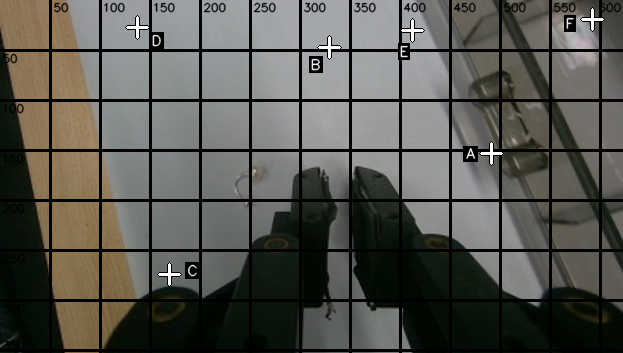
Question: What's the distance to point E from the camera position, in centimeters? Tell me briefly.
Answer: Looks like 12.7 centimetres.

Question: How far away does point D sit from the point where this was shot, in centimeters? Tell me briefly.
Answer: Roughly 13.8 centimetres.

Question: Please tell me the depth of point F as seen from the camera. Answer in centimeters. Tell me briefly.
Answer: Depth: 12.1 centimetres.

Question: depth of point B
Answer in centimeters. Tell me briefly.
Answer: The camera is 12.9 centimetres from point B.

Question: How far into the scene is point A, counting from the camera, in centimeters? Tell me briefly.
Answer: The camera is 11.9 centimetres from point A.

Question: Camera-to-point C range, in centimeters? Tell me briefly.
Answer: About 12.5 centimetres.

